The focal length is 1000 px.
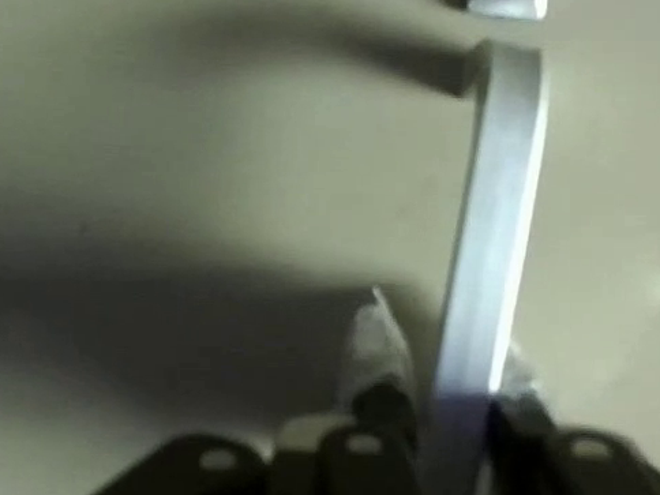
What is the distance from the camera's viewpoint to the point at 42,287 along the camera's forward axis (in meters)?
0.191

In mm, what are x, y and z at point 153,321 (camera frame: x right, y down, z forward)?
(-34, 14, 191)

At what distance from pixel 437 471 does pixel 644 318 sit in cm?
6.3

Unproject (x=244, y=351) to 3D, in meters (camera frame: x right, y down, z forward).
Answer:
(-0.017, 0.020, 0.190)

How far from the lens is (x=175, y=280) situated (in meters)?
0.191

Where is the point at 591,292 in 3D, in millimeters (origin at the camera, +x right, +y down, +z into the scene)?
(47, 9, 190)

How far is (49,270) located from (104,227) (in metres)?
0.014

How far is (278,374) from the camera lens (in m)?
0.190

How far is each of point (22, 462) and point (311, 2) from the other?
10.5 cm

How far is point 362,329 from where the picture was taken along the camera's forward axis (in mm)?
174

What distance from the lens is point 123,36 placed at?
19.2 centimetres

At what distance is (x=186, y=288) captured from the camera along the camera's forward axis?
191 mm

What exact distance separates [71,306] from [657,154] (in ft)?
0.370

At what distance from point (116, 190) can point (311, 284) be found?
1.65 inches

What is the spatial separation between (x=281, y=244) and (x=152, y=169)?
29mm

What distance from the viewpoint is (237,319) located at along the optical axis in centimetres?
19.0

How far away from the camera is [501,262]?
151 millimetres

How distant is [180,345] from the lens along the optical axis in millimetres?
191
